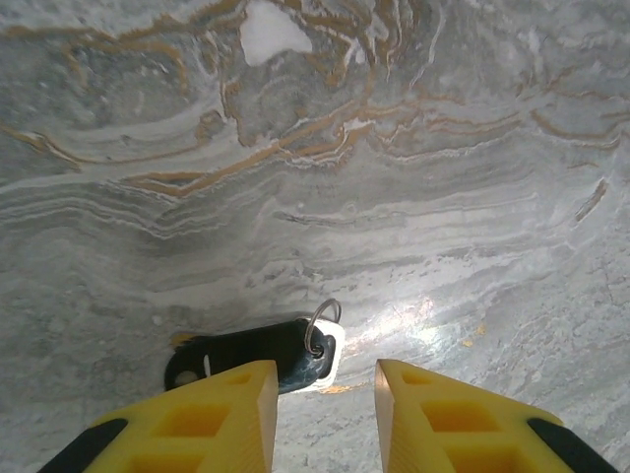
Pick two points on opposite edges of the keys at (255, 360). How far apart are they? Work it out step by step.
Actual span ≈ 5.6 cm
Edge pixels: (164, 383), (344, 339)
Apparent span = √((344 - 164)² + (383 - 339)²) = 185 px
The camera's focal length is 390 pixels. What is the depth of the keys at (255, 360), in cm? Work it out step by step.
Distance from the camera = focal length × actual span / apparent span = 390 × 5.6 / 185 = 11.8 cm
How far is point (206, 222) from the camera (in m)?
0.111
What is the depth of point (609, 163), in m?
0.168
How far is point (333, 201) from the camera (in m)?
0.124
